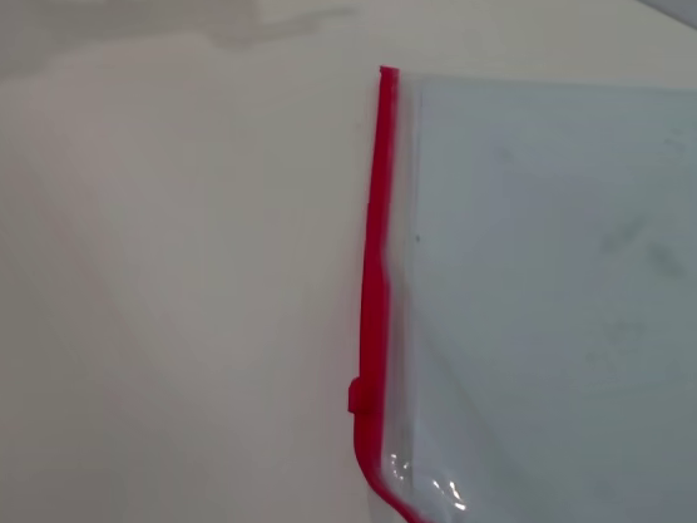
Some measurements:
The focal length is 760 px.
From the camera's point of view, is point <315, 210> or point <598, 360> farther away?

point <315, 210>

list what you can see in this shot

A clear zip pouch with a red zip edge, lying on a plain off-white surface.

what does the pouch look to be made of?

It looks like clear, flexible plastic.

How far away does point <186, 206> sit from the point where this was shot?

12.4 inches

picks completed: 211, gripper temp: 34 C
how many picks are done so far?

211 picks are done.

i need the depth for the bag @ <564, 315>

10.9 inches

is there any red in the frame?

Yes, there's a red strip in view.

